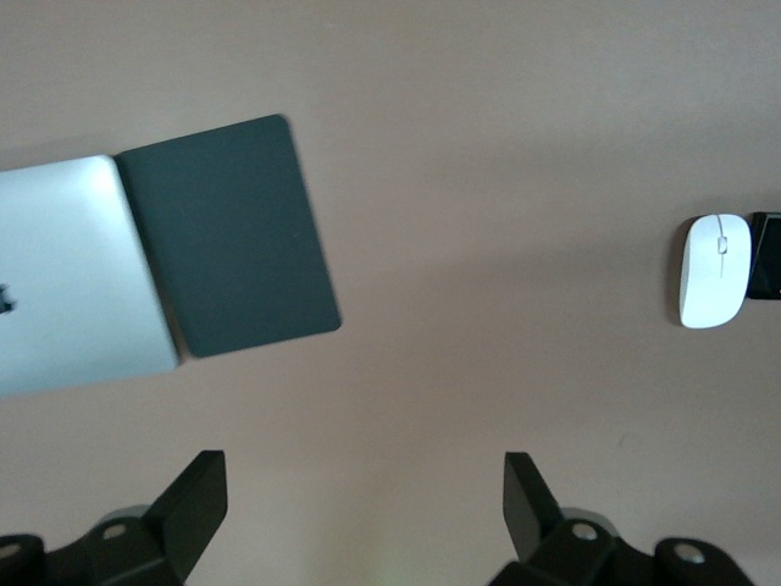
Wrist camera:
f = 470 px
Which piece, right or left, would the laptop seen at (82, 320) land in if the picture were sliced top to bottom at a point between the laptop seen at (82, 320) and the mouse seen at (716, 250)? Left.
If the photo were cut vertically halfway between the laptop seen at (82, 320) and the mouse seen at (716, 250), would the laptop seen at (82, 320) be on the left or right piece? Left.
